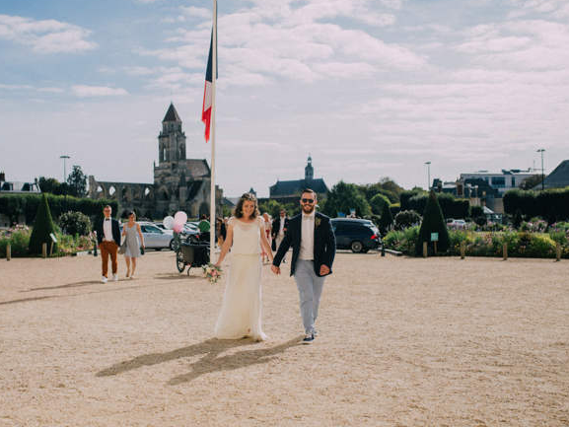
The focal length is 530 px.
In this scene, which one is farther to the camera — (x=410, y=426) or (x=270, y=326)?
(x=270, y=326)

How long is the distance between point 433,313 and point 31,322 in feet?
19.6

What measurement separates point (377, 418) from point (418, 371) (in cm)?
135

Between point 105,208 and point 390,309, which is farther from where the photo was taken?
point 105,208

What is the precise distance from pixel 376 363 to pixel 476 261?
14.1 metres

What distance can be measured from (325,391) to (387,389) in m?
0.53

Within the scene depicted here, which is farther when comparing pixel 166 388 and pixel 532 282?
pixel 532 282

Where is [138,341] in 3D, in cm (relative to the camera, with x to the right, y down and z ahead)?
(-176, 155, 630)

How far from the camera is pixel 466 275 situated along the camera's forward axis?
1385 centimetres

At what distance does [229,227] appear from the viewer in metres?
6.46

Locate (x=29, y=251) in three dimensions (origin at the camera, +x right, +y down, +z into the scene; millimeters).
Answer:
(-10270, 1551, 20777)

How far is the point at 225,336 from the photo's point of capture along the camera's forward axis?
645 centimetres

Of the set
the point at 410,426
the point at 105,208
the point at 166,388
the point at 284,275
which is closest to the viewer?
the point at 410,426

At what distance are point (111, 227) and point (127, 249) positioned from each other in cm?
147

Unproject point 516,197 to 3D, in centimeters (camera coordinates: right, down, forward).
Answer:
(2423, -164, 5765)

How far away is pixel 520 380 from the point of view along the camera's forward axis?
4.88 m

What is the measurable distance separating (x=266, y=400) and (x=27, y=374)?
2386 mm

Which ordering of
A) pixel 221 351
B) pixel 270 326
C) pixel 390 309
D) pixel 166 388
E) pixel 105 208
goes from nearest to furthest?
pixel 166 388 < pixel 221 351 < pixel 270 326 < pixel 390 309 < pixel 105 208

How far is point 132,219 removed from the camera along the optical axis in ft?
43.4

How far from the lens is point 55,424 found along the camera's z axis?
12.2ft

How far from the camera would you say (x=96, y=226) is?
1196cm

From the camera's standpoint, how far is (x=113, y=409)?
13.2ft

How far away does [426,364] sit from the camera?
538 cm
